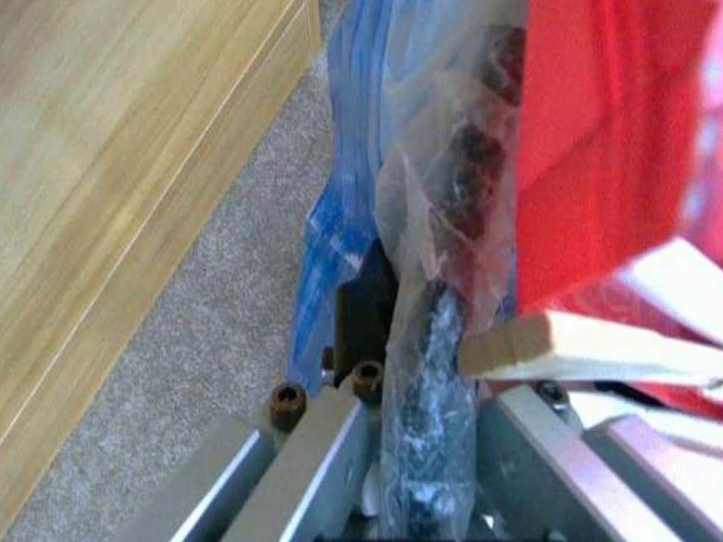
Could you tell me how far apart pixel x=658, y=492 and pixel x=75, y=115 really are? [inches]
Best guess: 16.9 in.
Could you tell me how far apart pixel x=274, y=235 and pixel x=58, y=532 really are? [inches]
Best guess: 12.0 in.
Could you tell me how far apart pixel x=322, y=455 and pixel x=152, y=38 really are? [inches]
Best guess: 15.0 in.
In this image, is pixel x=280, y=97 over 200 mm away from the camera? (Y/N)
Y
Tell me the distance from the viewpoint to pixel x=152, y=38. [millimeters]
Close to 359 mm.
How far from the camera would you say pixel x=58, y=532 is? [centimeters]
The depth is 38.5 cm.
